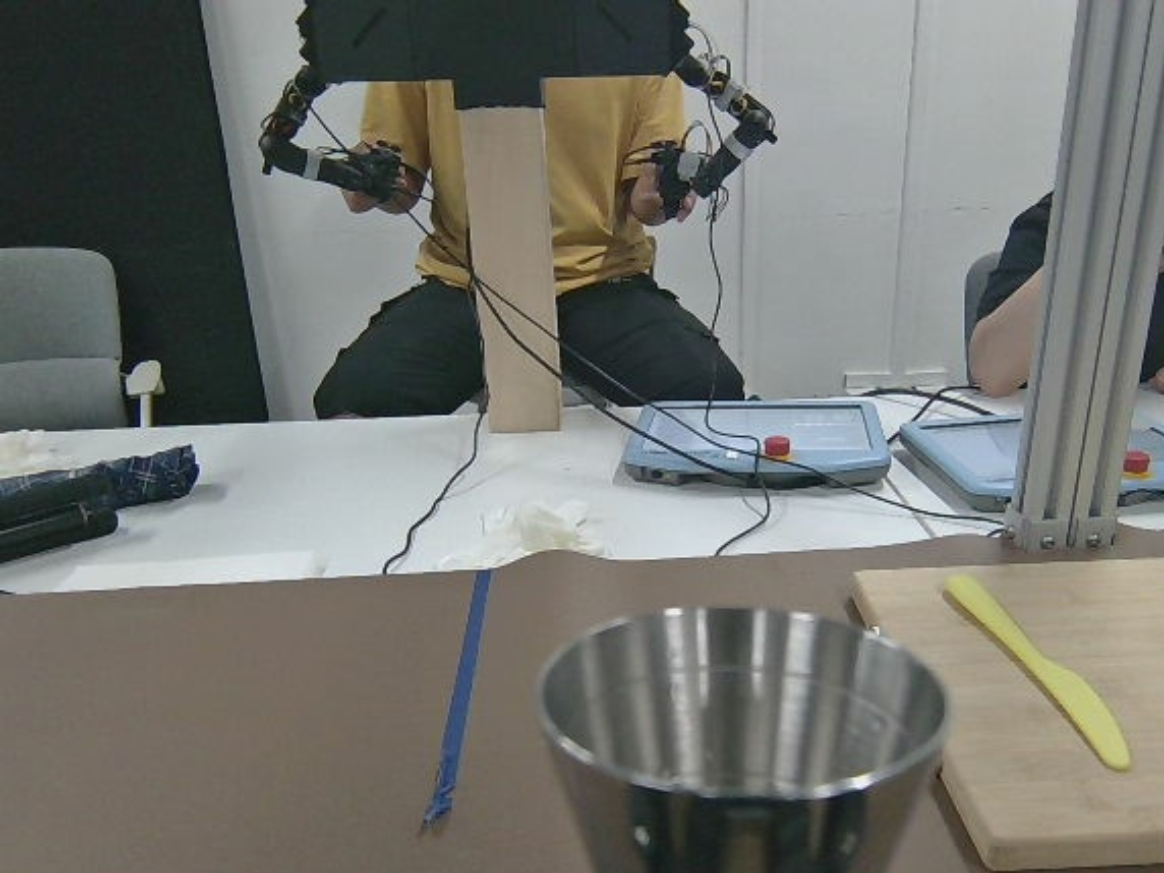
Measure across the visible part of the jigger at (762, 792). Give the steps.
Physical span ~ 4.1 cm
Endpoints: (566, 792), (916, 792)
Span in the image = 916 - 566 = 350 px
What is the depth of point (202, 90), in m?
2.085
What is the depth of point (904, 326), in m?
2.594
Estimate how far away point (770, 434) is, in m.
1.123
